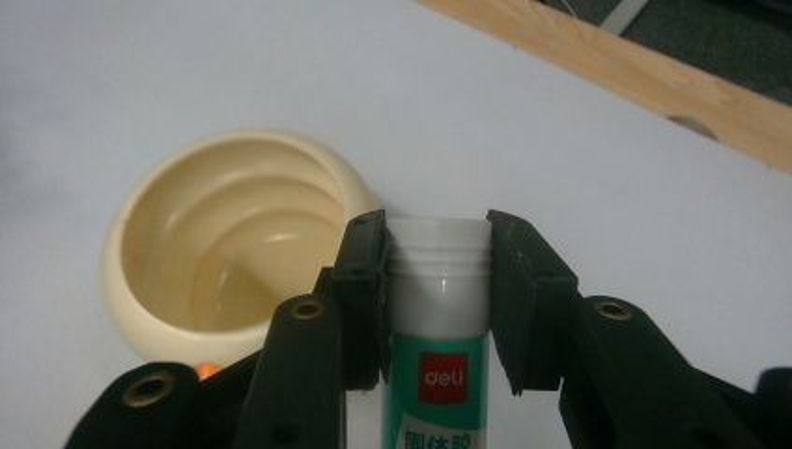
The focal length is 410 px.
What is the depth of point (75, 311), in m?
0.227
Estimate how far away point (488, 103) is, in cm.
30.5
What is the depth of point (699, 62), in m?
1.223
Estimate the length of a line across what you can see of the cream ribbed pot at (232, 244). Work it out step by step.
True size ≈ 9.6 cm
Edge pixels: (129, 343), (311, 140)
Apparent size = √((311 - 129)² + (343 - 140)²) = 273 px
